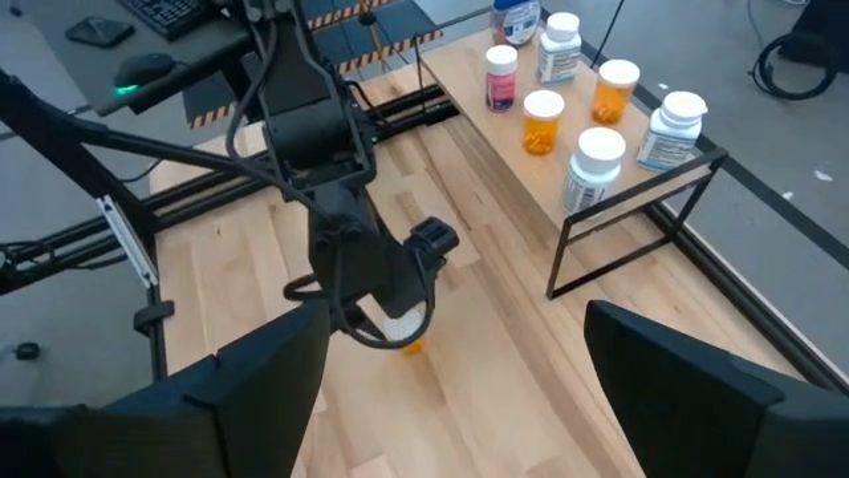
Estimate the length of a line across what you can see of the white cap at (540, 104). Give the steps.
Actual size: about 4.4 cm
Edges: (524, 104), (564, 104)
Apparent size = 564 - 524 = 40 px
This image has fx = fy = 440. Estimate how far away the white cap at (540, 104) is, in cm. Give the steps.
Depth = focal length * actual size / apparent size = 440 * 4.4 / 40 = 48.4 cm
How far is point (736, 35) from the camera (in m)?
2.138
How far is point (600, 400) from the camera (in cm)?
51.4
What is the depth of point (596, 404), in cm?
51.1
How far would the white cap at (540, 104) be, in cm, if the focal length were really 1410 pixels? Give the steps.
Depth = focal length * actual size / apparent size = 1410 * 4.4 / 40 = 155.1 cm
